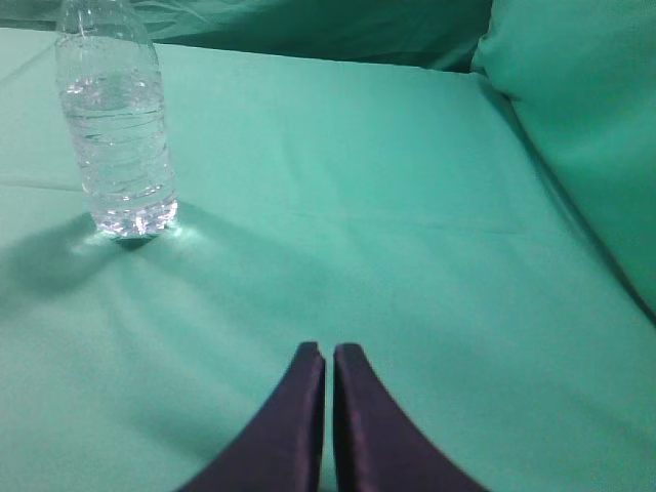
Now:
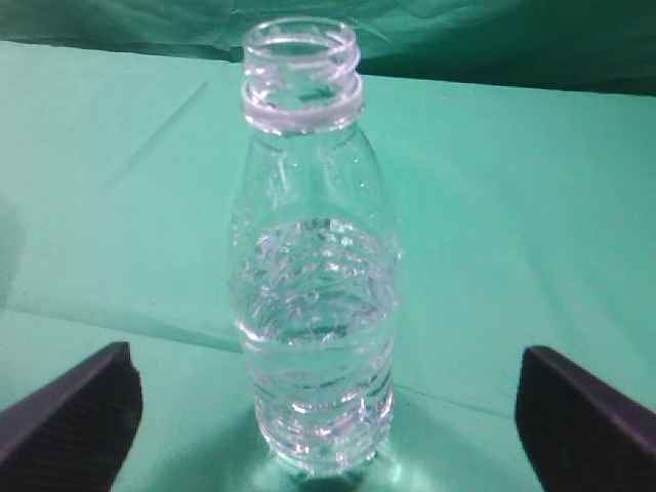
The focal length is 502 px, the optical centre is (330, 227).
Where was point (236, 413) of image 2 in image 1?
[74, 215]
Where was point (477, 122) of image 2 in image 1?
[268, 76]
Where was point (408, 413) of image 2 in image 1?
[190, 209]
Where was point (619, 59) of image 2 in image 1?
[369, 41]
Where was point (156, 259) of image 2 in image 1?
[10, 148]
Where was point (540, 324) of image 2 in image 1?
[282, 171]
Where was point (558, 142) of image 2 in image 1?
[319, 87]
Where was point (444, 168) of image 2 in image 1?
[239, 100]
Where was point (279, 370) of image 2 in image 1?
[90, 130]
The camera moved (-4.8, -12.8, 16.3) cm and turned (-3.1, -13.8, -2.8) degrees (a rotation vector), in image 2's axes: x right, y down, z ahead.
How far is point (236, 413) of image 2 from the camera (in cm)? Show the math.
Match in image 1: (74, 215)
Lens distortion: small
Corrected for the turn = (74, 215) rotated by (3.1, 13.8, 2.8) degrees = (213, 181)
Disparity in y = 181 - 413 = -232 px
Pixels from centre = 181 - 227 = -46 px
Depth = (focal length * move down - pixels from centre * move ahead) / disparity = (502 * (-12.8) - (-46) * 16.3) / (-232) = (-6425.6 - (-749.8)) / (-232) = -5675.8 / (-232) = 24.5 cm
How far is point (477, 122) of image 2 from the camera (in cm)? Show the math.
Match in image 1: (268, 76)
Lens distortion: small
Corrected for the turn = (268, 76) rotated by (3.1, 13.8, 2.8) degrees = (398, 46)
Disparity in x = 398 - 477 = -79 px
Pixels from centre = 398 - 330 = 68 px
Depth = (focal length * move right - pixels from centre * move ahead) / disparity = (502 * (-4.8) - 68 * 16.3) / (-79) = (-2409.6 - 1108.4) / (-79) = -3518 / (-79) = 44.5 cm
